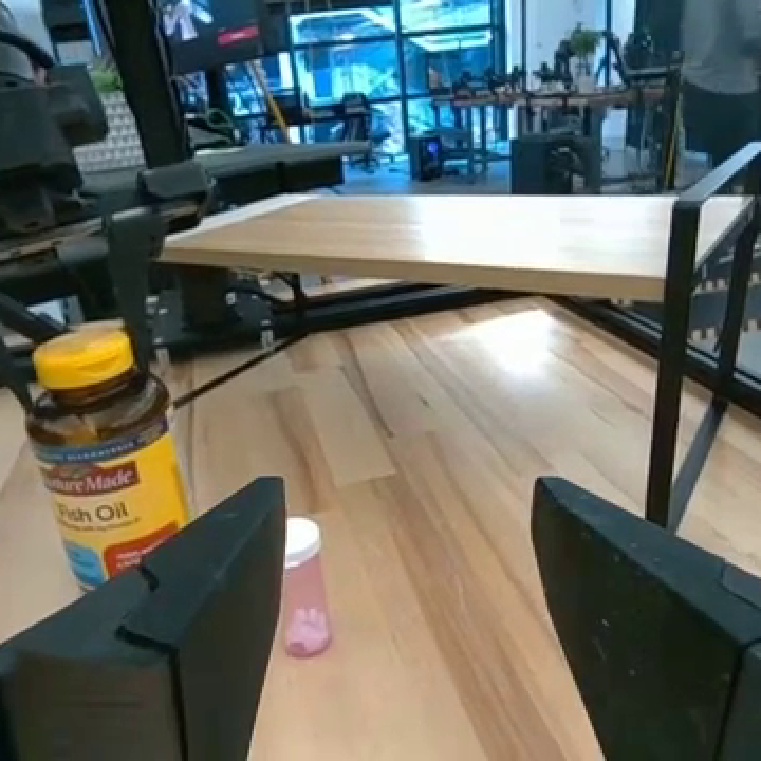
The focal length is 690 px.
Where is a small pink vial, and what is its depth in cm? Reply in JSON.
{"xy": [307, 635], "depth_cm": 31.2}
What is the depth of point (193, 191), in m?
0.36
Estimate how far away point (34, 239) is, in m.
0.34
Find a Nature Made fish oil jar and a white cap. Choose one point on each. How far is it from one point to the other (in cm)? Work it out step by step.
Nature Made fish oil jar: at (100, 442), depth ~ 31.0 cm
White cap: at (303, 529), depth ~ 29.9 cm
Gap across the image ~ 9.9 cm
Depth gap = 31.0 - 29.9 = 1.1 cm
Distance = sqrt(gap across the image**2 + depth gap**2) = sqrt(9.9**2 + 1.1**2) = 10.0 cm
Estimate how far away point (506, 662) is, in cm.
30.0
